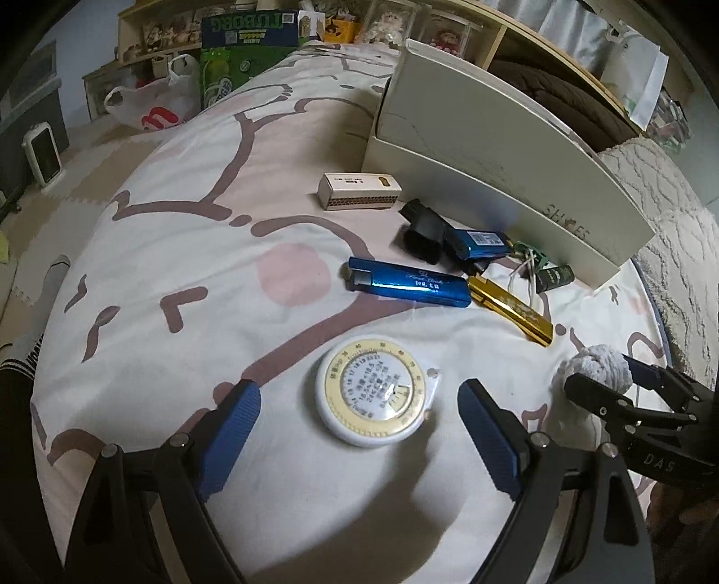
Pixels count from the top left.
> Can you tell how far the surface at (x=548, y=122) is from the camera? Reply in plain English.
Measured from the camera, the surface at (x=548, y=122) is 5 inches away.
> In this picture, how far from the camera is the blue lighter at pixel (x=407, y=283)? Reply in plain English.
From where the picture was taken, the blue lighter at pixel (x=407, y=283) is about 6 inches away.
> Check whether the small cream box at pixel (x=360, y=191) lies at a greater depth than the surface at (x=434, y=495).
yes
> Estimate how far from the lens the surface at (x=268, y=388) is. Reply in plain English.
The camera sees the surface at (x=268, y=388) at a depth of 4 inches.
